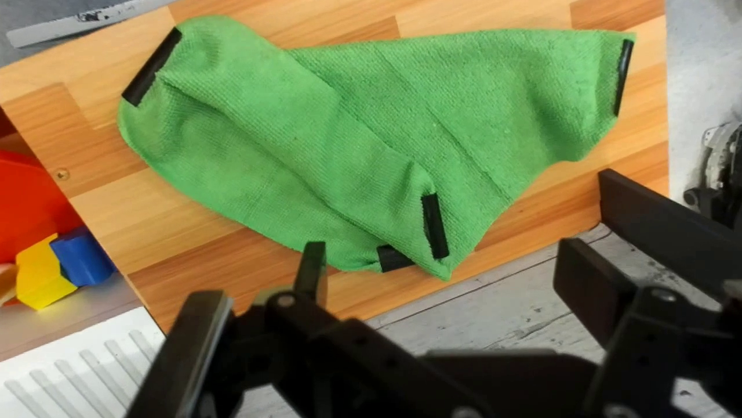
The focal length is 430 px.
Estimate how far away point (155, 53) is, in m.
0.230
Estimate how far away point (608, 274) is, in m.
0.135
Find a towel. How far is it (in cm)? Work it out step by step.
Pixel: (278, 139)
Opposite edges: (124, 140), (582, 158)
Apparent size = sqrt((582 - 124)^2 + (158 - 140)^2) = 458 px
True size ≈ 28.3 cm
Distance from the camera = focal length * true size / apparent size = 430 * 28.3 / 458 = 26.6 cm
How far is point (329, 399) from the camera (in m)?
0.100
